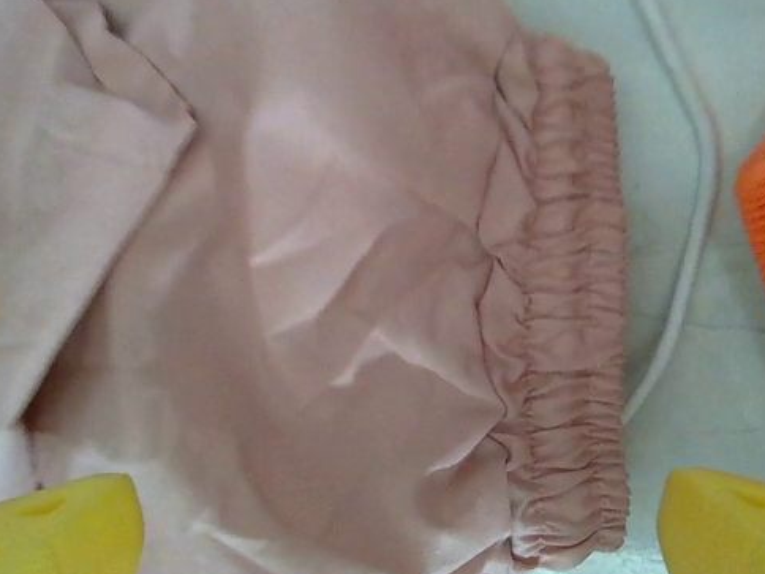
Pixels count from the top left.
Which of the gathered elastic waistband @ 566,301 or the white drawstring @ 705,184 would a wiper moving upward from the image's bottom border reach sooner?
the gathered elastic waistband

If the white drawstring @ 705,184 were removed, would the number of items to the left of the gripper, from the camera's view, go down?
no

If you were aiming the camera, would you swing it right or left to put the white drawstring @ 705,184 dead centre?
right

